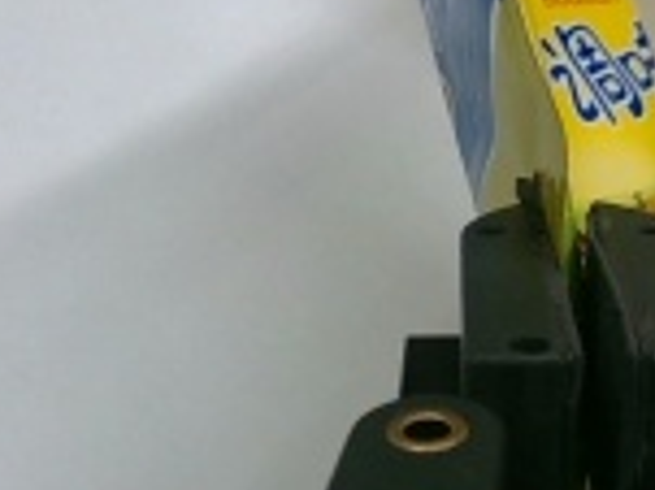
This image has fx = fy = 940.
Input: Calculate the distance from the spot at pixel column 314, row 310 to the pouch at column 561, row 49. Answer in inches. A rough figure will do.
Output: 6 inches
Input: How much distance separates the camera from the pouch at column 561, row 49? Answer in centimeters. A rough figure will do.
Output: 11 centimeters
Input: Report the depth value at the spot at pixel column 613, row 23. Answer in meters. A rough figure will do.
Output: 0.11 meters
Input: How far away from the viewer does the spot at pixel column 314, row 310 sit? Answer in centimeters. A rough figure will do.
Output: 24 centimeters
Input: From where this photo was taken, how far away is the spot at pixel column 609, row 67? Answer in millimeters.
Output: 111 millimeters
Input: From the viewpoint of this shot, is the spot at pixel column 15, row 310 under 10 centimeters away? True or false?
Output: false
